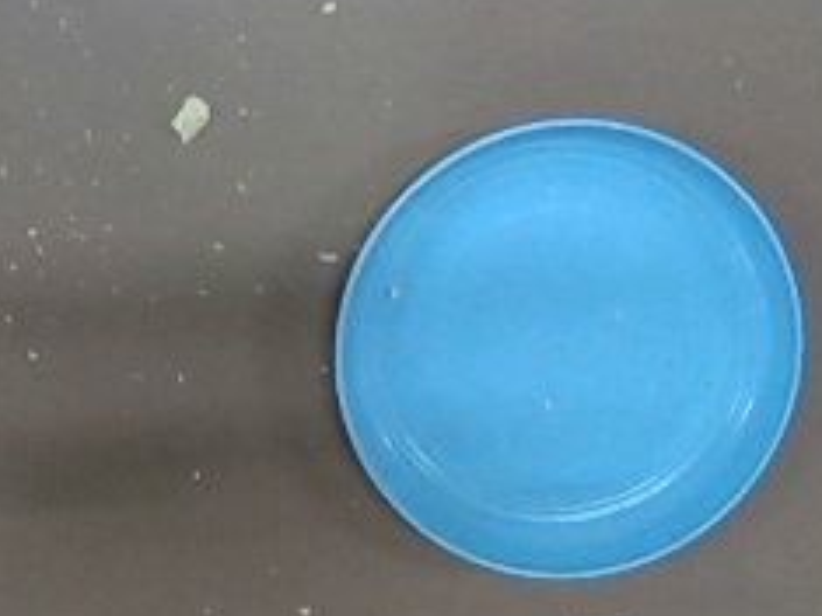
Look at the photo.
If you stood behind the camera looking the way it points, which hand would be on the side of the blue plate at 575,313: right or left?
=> Right.
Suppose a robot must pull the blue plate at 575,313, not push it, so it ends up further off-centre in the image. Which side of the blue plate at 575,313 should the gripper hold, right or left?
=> Right.
